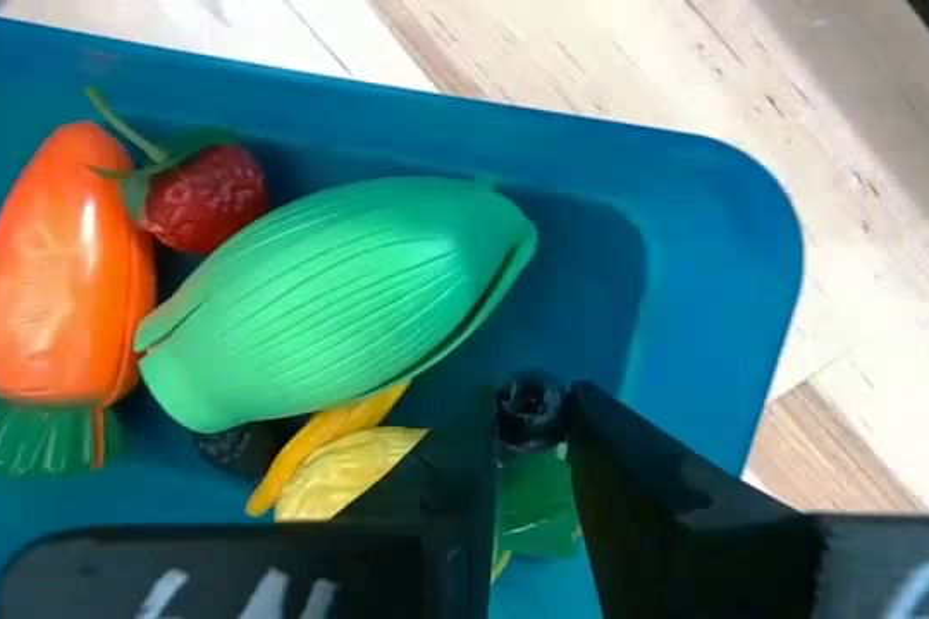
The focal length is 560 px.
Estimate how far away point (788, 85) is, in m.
0.137
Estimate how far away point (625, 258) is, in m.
0.146
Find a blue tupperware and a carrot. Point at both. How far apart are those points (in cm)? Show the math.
Blue tupperware: at (644, 308), depth ≈ 14.6 cm
Carrot: at (64, 286), depth ≈ 13.5 cm
Difference in the image plane ≈ 14.4 cm
Depth difference = 14.6 − 13.5 = 1.1 cm
Straight-line distance = √(difference in the image plane² + depth difference²) = √(14.4² + 1.1²) = 14.4 cm
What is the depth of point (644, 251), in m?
0.145
